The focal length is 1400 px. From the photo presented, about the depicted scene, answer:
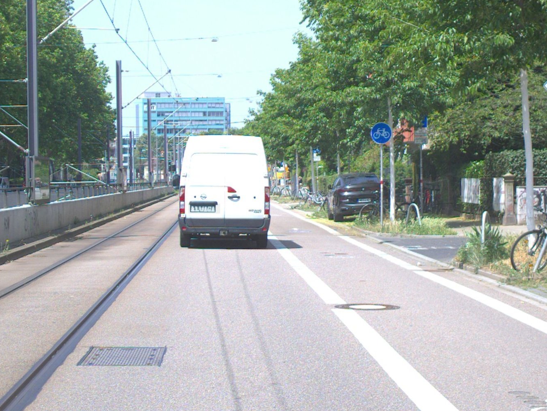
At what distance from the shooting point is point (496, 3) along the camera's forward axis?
22.4 m

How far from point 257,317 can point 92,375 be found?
475cm

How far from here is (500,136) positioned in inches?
1637

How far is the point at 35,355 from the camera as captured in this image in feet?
39.6

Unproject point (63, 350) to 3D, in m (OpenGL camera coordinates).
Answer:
(-1.92, -1.31, -12.76)

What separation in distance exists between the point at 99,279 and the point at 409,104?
1959 centimetres

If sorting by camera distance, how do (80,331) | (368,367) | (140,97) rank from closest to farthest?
(368,367) → (80,331) → (140,97)

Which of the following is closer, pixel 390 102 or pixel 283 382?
pixel 283 382

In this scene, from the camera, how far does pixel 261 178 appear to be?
1191 inches

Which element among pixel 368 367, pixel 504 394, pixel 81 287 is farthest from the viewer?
pixel 81 287

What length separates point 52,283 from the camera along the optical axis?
2020 centimetres

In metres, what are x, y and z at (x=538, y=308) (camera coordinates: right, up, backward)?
(3.18, -1.23, -16.90)

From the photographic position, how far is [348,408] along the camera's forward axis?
374 inches

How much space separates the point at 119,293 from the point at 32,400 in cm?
897

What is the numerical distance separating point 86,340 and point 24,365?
69.8 inches

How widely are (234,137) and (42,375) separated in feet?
63.9

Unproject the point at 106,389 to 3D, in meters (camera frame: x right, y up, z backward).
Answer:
(-1.21, -1.32, -10.10)

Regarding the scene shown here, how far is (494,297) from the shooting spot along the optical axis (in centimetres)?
1828

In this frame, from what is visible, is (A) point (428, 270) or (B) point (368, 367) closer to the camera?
(B) point (368, 367)

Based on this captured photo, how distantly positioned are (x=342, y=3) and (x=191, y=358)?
38.1 m

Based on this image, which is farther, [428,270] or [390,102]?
[390,102]

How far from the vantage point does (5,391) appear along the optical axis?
32.9 feet

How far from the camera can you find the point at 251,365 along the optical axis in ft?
38.4
